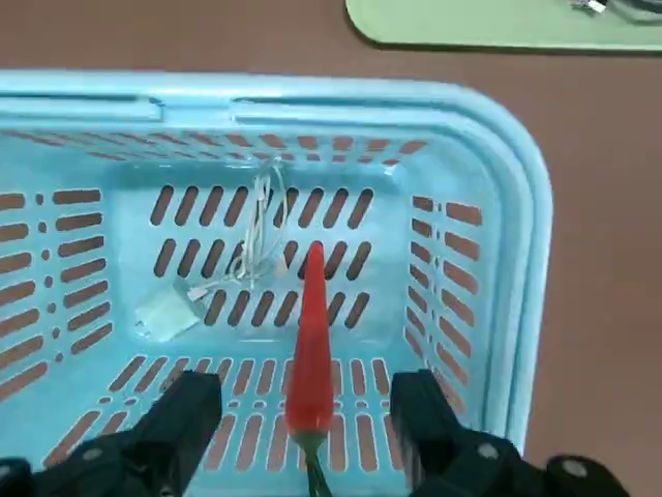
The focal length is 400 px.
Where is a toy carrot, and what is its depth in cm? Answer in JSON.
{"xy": [308, 403], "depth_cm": 25.4}
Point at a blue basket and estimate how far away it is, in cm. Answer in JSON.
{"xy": [419, 181], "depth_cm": 31.1}
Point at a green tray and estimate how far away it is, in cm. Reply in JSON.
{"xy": [548, 25], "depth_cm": 32.6}
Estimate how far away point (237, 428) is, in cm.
27.6
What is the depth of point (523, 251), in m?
0.18
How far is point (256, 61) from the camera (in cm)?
33.0
